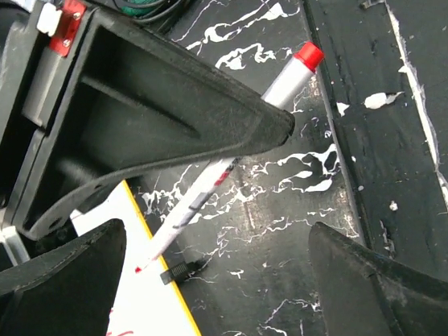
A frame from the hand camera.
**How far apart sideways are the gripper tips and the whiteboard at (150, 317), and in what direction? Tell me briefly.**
0.072 metres to the left, roughly.

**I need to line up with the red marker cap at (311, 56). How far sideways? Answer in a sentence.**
It's 0.036 metres to the right.

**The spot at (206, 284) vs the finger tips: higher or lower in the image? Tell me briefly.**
The spot at (206, 284) is lower in the image.

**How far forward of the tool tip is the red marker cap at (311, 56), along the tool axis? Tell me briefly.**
Roughly 0.037 metres.

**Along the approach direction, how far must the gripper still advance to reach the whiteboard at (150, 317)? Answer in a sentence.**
I'd say 0.044 metres.

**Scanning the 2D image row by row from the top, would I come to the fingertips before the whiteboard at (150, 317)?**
Yes.

